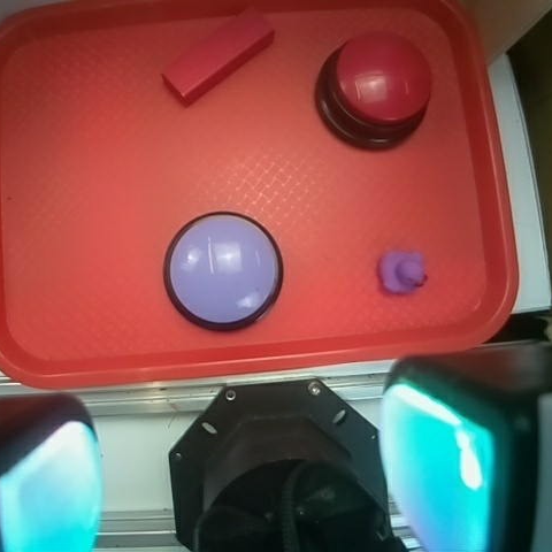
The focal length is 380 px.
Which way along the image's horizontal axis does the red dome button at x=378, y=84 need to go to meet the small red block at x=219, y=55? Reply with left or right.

left

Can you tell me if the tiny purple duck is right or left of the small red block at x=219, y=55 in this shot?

right

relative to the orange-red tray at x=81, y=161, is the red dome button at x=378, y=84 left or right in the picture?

right

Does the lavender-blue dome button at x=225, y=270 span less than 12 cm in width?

Yes.

